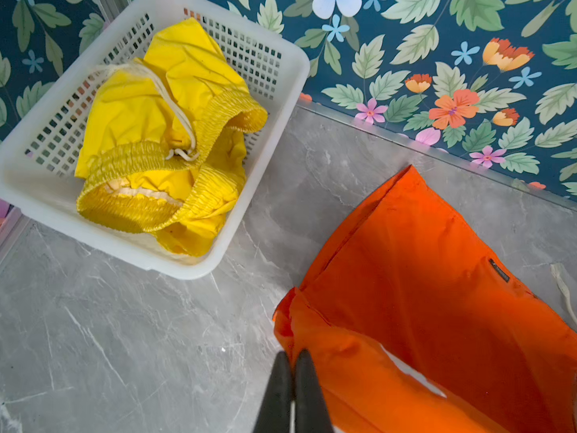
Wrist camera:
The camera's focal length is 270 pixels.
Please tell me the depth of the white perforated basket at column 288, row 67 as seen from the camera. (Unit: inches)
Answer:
In camera coordinates, the white perforated basket at column 288, row 67 has a depth of 16 in.
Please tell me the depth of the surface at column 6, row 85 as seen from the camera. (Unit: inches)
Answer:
In camera coordinates, the surface at column 6, row 85 has a depth of 14 in.
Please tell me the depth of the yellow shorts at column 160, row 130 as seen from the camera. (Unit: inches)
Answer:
In camera coordinates, the yellow shorts at column 160, row 130 has a depth of 13 in.
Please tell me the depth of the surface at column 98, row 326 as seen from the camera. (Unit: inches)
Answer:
In camera coordinates, the surface at column 98, row 326 has a depth of 14 in.
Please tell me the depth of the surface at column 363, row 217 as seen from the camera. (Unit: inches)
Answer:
In camera coordinates, the surface at column 363, row 217 has a depth of 17 in.
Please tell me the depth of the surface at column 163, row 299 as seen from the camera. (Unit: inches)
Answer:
In camera coordinates, the surface at column 163, row 299 has a depth of 14 in.
